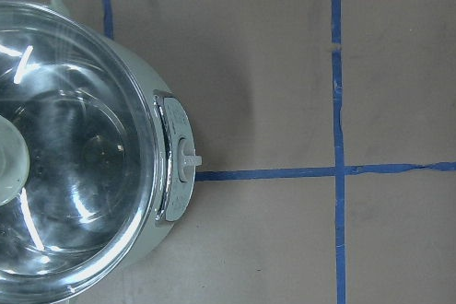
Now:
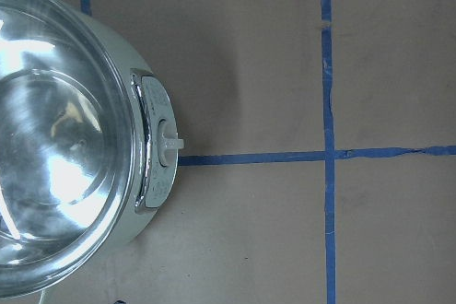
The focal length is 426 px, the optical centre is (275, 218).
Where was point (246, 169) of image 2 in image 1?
[259, 185]
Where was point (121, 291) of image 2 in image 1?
[137, 301]
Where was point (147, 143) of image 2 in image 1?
[168, 160]
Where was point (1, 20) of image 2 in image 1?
[31, 45]
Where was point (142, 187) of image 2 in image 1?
[162, 201]
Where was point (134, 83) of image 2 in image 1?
[156, 104]
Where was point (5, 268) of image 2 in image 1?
[33, 278]
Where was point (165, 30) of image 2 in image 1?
[183, 53]
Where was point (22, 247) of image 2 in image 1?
[49, 259]
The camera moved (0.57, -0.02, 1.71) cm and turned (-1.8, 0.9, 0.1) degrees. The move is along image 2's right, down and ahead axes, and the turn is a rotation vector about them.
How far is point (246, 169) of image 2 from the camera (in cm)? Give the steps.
Match in image 1: (259, 185)
Lens distortion: small
Corrected for the turn = (259, 185) rotated by (1.8, -0.9, -0.1) degrees = (252, 172)
Parallax in x = 252 − 246 = 6 px, too small to triangulate
Depth by eye ≈ 45.5 cm
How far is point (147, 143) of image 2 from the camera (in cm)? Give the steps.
Match in image 1: (168, 160)
Lens distortion: small
Corrected for the turn = (168, 160) rotated by (1.8, -0.9, -0.1) degrees = (160, 146)
Parallax in x = 160 − 147 = 13 px
Pixels from centre = 160 − 275 = -115 px
Depth = (focal length × move right − pixels from centre × move ahead) ÷ parallax = (426 × 0.57 − (-115) × 1.71) ÷ 13 = (242.82 − (-196.65)) ÷ 13 = 439.47 ÷ 13 = 33.8 cm
